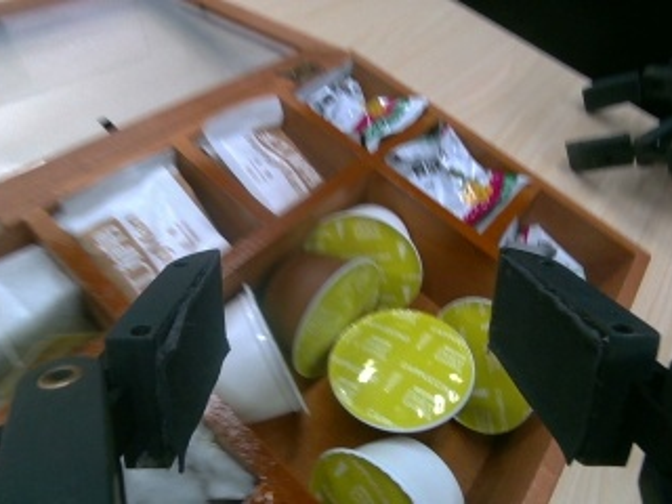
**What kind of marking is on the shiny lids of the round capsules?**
Pale printed lettering

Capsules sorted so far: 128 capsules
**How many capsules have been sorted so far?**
128 capsules have been sorted so far.

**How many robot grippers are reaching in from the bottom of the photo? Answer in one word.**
One

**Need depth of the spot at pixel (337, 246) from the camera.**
20.0 cm.

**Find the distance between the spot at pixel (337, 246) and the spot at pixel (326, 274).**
3.0 cm.

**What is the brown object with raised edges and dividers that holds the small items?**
It is a wooden box divided into compartments.

